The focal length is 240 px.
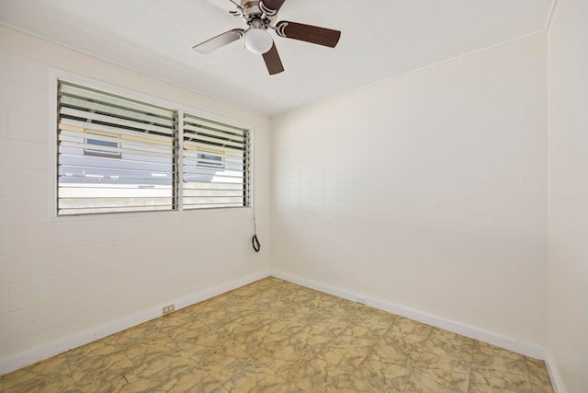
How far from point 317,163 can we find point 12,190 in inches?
113

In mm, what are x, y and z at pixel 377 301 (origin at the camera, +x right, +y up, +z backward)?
(943, -1188, -2779)

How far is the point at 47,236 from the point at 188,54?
191 centimetres

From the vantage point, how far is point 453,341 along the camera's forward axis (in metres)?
2.14

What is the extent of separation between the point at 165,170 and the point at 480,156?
3.13 meters

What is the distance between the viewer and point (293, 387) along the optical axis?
65.2 inches

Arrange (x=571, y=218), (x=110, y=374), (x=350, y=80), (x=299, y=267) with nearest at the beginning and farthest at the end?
(x=571, y=218)
(x=110, y=374)
(x=350, y=80)
(x=299, y=267)

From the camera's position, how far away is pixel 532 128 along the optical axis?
1919 mm

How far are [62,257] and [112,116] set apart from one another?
4.36 ft

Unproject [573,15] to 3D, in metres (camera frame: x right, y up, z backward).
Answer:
(1.54, 1.00, -1.35)

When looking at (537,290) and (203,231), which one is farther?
(203,231)

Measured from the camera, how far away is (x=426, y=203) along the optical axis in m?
2.43

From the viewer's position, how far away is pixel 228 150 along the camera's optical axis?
3.43 m

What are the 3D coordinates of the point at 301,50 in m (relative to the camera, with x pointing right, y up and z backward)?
(0.07, 1.26, -2.12)

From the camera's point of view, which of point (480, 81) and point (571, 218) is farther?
point (480, 81)

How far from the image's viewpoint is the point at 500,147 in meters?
2.05

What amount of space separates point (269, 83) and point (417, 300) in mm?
2807

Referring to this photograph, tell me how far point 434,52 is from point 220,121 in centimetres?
249

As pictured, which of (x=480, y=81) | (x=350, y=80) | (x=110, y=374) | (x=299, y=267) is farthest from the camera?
(x=299, y=267)

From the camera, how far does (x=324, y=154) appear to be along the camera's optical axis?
324 centimetres

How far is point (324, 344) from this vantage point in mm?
2121

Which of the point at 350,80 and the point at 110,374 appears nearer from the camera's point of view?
the point at 110,374

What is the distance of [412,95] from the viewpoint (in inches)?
98.7
